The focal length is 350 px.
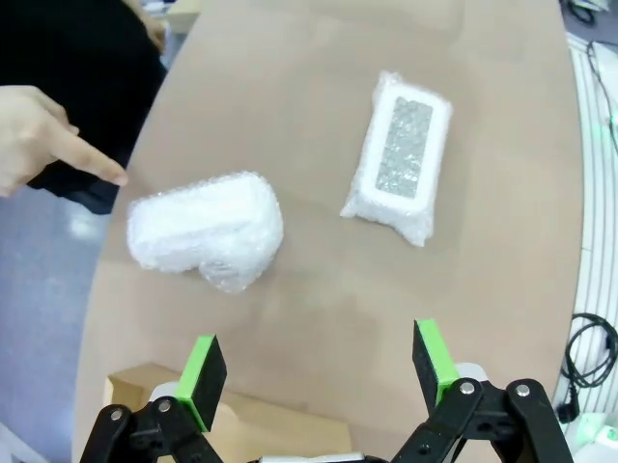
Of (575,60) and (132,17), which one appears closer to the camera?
(132,17)

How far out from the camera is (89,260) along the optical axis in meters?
1.329

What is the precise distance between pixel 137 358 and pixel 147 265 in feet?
0.442

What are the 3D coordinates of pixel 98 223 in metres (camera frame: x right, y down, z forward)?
(-0.941, -0.062, 1.353)

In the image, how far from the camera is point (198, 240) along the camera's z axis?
0.303m

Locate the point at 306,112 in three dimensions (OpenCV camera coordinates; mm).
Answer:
(-7, -152, 407)

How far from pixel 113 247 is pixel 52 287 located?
1.363 metres

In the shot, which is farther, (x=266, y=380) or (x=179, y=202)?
(x=266, y=380)

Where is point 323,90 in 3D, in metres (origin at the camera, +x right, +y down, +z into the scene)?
(0.014, -0.184, 0.411)

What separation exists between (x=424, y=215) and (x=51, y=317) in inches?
66.89

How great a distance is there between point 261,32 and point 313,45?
0.080 meters

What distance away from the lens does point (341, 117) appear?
0.404m

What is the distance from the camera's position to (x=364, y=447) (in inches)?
13.34

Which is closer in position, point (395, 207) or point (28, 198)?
point (395, 207)

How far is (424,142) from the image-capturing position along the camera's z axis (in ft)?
1.099

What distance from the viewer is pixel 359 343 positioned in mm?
359

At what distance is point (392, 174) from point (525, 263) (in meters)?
0.201

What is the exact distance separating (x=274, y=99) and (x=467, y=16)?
0.331m

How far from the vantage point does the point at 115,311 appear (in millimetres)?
379

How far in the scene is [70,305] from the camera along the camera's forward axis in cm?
130.3

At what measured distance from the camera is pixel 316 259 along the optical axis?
0.377 metres

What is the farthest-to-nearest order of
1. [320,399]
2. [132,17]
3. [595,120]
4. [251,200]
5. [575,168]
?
[595,120] → [132,17] → [575,168] → [320,399] → [251,200]

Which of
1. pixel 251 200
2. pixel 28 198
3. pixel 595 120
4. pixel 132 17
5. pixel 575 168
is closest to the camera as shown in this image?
pixel 251 200
